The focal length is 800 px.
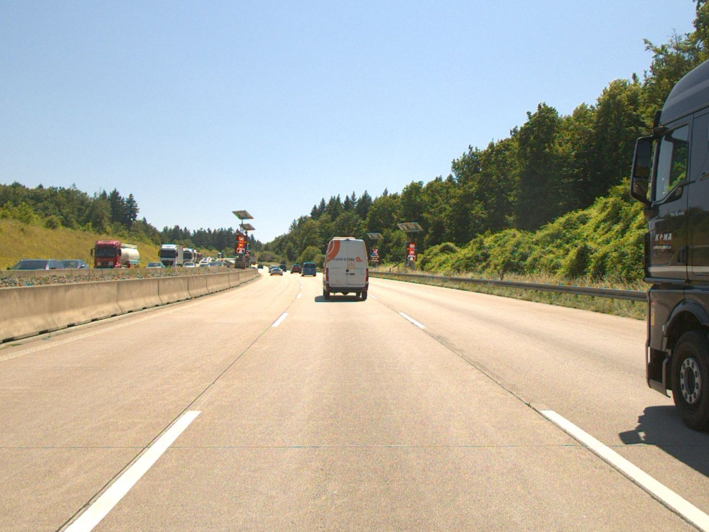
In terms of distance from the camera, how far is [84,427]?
758 cm

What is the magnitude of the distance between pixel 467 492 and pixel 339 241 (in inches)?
1138

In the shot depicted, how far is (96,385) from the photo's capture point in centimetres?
1037

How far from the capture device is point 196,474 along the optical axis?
5924 mm

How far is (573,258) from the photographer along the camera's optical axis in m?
41.5

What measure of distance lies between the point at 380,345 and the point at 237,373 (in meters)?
4.58

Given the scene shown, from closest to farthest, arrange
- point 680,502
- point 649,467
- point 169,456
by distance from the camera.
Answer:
1. point 680,502
2. point 649,467
3. point 169,456

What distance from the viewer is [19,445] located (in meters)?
6.95

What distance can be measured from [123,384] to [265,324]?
33.8 ft

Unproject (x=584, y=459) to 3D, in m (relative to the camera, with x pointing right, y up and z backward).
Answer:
(1.84, -1.47, -6.36)

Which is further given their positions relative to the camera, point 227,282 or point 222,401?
point 227,282

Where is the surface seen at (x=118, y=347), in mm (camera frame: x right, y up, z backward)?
(-4449, -1461, -15101)

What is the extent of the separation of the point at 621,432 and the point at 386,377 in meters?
4.12

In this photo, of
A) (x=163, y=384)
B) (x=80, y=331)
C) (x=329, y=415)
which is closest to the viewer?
(x=329, y=415)

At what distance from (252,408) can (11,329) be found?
9414 millimetres

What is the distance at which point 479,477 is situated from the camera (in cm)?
585

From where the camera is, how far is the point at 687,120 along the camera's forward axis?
754cm

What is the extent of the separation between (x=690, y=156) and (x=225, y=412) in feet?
17.4

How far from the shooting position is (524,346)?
15.3 metres

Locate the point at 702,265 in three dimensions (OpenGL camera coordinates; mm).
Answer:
(3275, 4, -7488)

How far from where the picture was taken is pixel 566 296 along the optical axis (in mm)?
33075

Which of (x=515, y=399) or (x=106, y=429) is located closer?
(x=106, y=429)

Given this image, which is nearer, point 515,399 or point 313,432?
point 313,432
